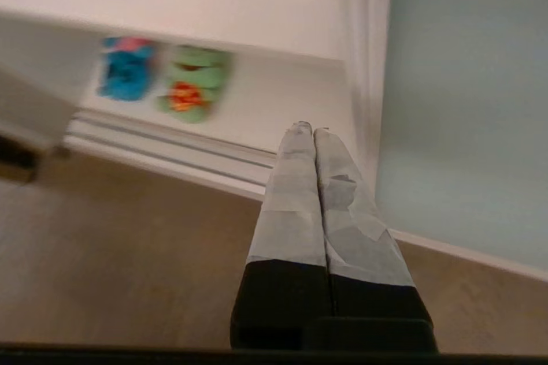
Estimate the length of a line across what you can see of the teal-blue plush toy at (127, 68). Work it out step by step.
Real size ≈ 10.7 cm
Edge pixels: (107, 67), (152, 71)
Size in the image = √((152 − 107)² + (71 − 67)²) = 45 px
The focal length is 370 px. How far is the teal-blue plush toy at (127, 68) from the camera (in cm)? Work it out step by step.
Distance = focal length × real size / size in the image = 370 × 10.7 / 45 = 88.0 cm
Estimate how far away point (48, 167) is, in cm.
106.1
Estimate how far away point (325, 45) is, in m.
0.331
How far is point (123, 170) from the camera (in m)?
1.007
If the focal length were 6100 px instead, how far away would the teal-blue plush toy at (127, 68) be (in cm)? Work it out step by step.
Distance = focal length × real size / size in the image = 6100 × 10.7 / 45 = 1450.4 cm
